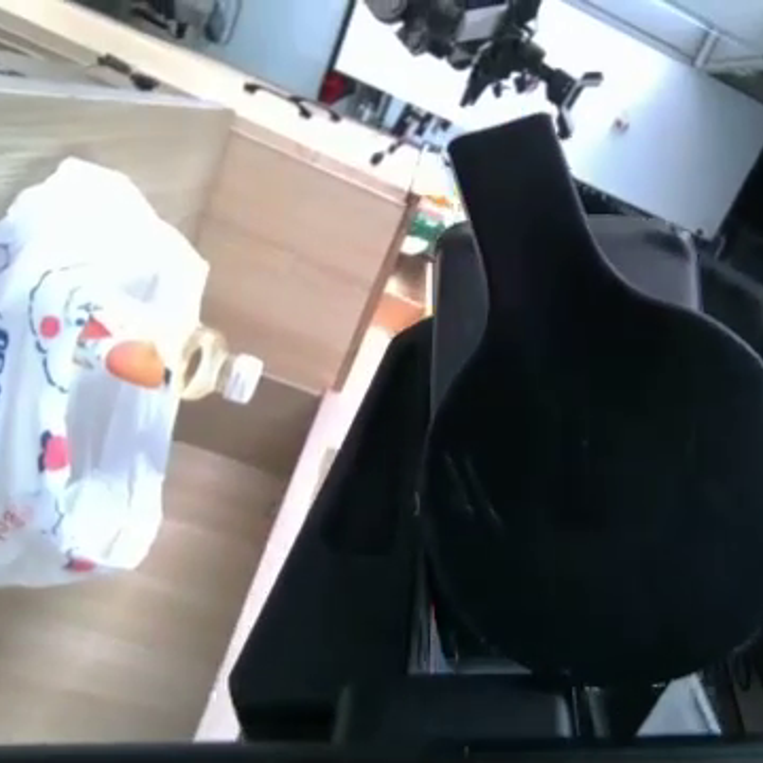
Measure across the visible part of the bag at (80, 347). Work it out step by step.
True span: about 33.0 cm
Edge pixels: (36, 585), (114, 173)
Apparent span = sqrt((114 - 36)^2 + (585 - 173)^2) = 419 px
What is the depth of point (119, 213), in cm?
50.2
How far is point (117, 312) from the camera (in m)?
0.520
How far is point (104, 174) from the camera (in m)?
0.503
